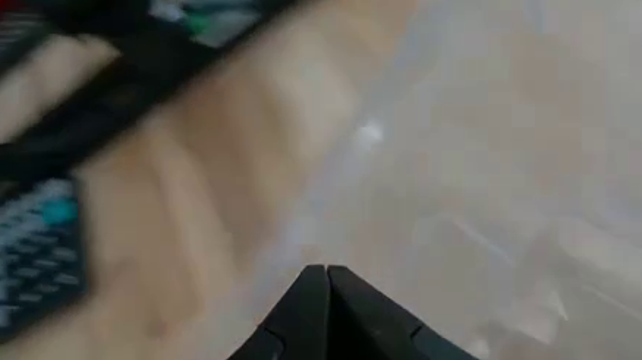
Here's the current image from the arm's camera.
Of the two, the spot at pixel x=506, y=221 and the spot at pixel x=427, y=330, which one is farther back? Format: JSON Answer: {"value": "spot at pixel x=506, y=221"}
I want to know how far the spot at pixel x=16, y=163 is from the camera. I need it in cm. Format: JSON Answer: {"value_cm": 37.6}
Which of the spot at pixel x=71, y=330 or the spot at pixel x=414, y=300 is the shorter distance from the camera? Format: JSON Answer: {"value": "spot at pixel x=414, y=300"}
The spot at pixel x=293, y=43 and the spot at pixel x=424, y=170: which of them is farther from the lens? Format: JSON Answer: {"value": "spot at pixel x=293, y=43"}
